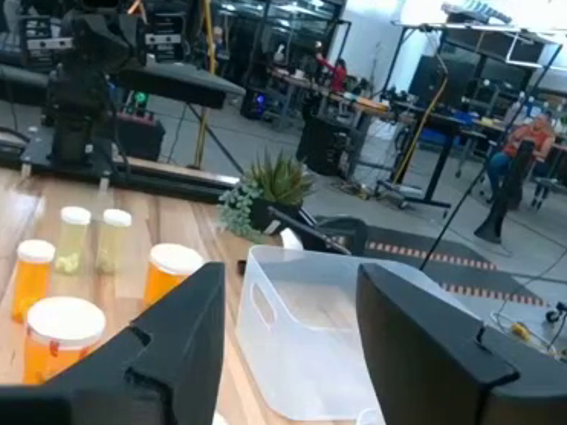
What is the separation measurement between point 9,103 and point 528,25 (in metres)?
5.31

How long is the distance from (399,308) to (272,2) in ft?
18.64

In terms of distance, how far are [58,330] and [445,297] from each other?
0.35 meters

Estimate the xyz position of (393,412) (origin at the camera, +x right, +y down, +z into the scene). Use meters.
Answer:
(0.019, 0.035, 0.088)

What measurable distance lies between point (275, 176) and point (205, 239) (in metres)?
0.13

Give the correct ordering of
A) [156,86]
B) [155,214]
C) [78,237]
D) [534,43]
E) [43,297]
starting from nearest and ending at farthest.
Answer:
1. [43,297]
2. [78,237]
3. [155,214]
4. [156,86]
5. [534,43]

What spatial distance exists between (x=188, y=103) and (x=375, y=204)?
3.65 metres

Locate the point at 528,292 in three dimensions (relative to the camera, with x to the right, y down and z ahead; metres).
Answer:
(1.661, 0.545, 3.492)

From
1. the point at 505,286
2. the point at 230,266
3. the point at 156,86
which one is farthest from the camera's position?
the point at 505,286

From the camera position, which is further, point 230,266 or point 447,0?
point 447,0

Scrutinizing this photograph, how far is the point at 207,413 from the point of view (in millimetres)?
84

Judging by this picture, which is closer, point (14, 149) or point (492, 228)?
point (14, 149)

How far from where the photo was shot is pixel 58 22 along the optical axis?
0.52 meters

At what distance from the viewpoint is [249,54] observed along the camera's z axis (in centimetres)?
533.7

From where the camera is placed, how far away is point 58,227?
548 mm

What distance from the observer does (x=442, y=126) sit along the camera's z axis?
473.3 cm

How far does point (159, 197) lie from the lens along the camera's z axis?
0.73 m

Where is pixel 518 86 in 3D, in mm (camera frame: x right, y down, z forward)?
(2343, -1265, 5048)

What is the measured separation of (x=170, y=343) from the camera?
6.8 cm

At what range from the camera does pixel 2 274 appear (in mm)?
430

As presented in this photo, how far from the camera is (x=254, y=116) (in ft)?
18.28

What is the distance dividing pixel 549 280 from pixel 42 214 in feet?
12.81

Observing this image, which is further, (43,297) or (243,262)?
(243,262)
